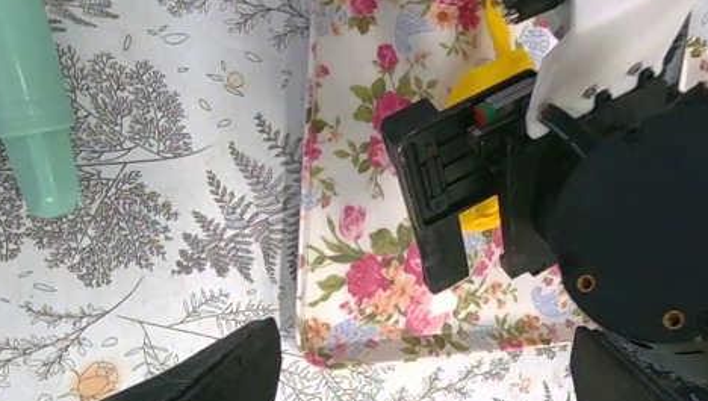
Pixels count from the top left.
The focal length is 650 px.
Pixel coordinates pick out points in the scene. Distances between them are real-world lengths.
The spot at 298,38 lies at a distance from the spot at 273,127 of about 1.8 inches.
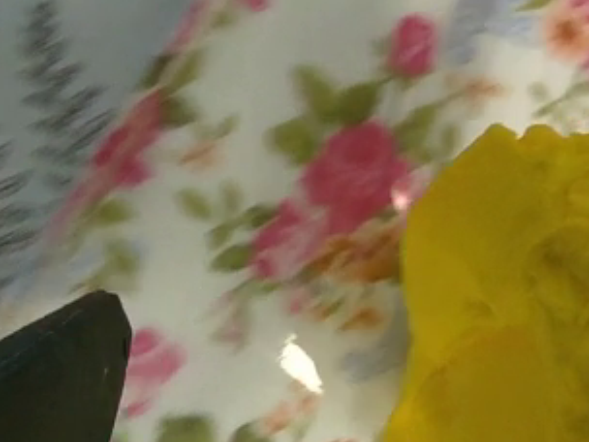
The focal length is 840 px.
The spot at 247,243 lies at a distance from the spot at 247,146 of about 0.8 inches.
